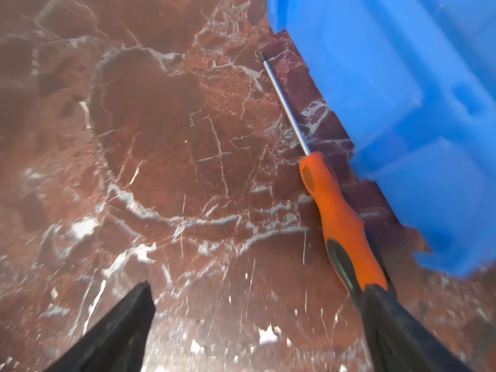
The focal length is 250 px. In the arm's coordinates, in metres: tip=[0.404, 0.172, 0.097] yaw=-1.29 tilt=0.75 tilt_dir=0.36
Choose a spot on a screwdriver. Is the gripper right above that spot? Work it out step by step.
Screwdriver: pixel (356, 266)
Where the gripper would land: (261, 264)
Offset right in the image ~ 0.059 m
Offset up in the image ~ 0.003 m
Image right, in the arm's axes = (cos(yaw), sin(yaw)) = (cos(-1.29), sin(-1.29)) = (0.277, -0.961)
Image up, in the arm's axes = (-sin(yaw), cos(yaw)) = (0.961, 0.277)
Move = offset right * image right + offset up * image up = 0.059 * (0.277, -0.961) + 0.003 * (0.961, 0.277) = (0.019, -0.056) m
New position = tip + move = (0.404, 0.172) + (0.019, -0.056) = (0.423, 0.116) m
Distance to move = sqrt(0.019**2 + (-0.056)**2) = 0.059 m
Lined up (within 0.02 m)? 0.059 >= 0.02, so no
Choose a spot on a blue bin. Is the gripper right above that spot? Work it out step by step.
Blue bin: pixel (476, 8)
Where the gripper would land: (261, 264)
Offset right in the image ~ 0.161 m
Offset up in the image ~ 0.166 m
Image right, in the arm's axes = (cos(yaw), sin(yaw)) = (cos(-1.29), sin(-1.29)) = (0.277, -0.961)
Image up, in the arm's axes = (-sin(yaw), cos(yaw)) = (0.961, 0.277)
Move = offset right * image right + offset up * image up = 0.161 * (0.277, -0.961) + 0.166 * (0.961, 0.277) = (0.204, -0.109) m
New position = tip + move = (0.404, 0.172) + (0.204, -0.109) = (0.608, 0.063) m
Distance to move = sqrt(0.204**2 + (-0.109)**2) = 0.231 m
Lined up (within 0.02 m)? 0.231 >= 0.02, so no
